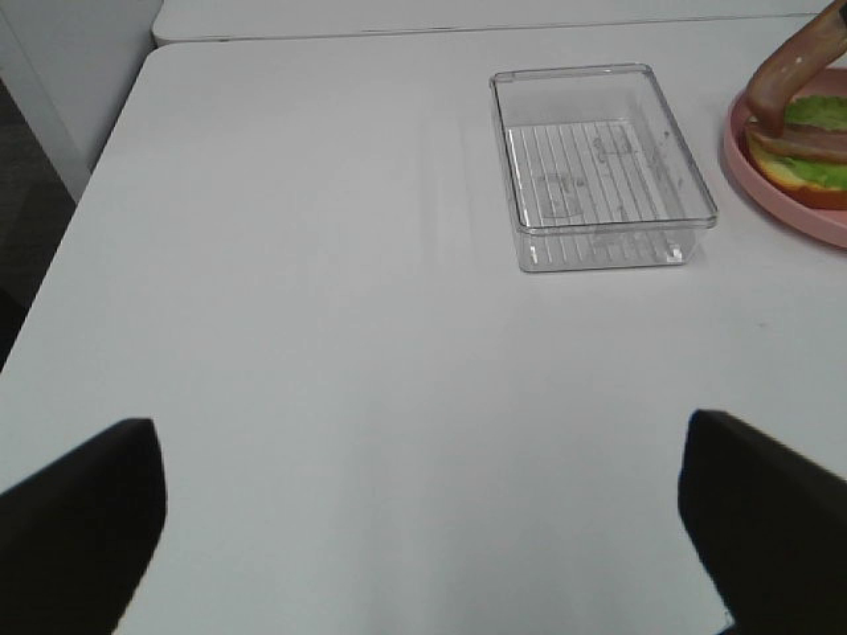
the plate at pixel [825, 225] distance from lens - 46 cm
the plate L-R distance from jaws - right: 29 cm
